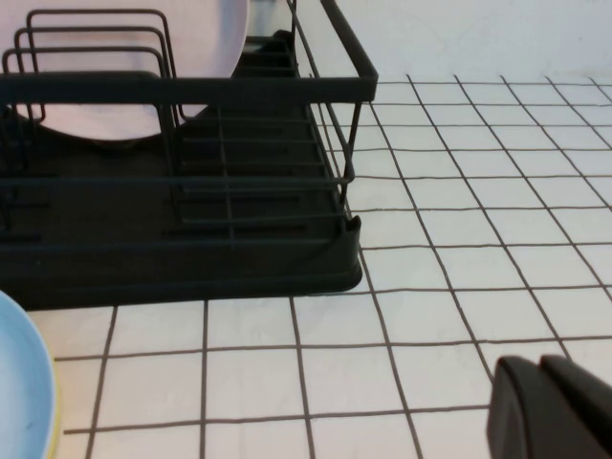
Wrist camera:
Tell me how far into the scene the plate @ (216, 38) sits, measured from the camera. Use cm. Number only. 36.6
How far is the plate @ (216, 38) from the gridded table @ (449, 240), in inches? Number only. 7.5
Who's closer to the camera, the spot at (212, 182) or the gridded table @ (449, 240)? spot at (212, 182)
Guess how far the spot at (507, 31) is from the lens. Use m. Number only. 0.465
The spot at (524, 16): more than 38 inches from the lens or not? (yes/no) No
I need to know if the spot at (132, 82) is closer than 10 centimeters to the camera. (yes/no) No
